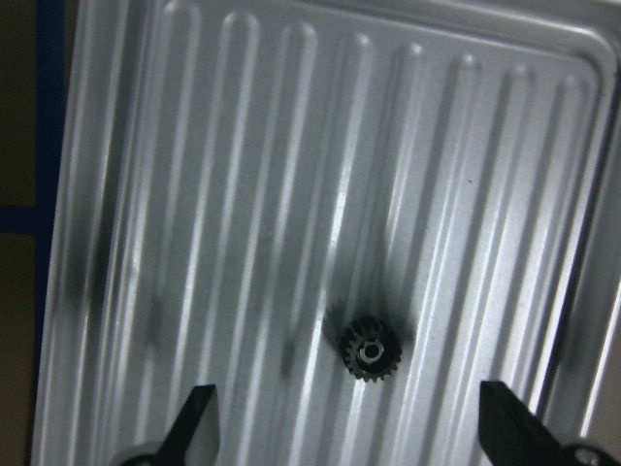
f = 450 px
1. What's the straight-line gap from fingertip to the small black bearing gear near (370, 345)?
0.020 m
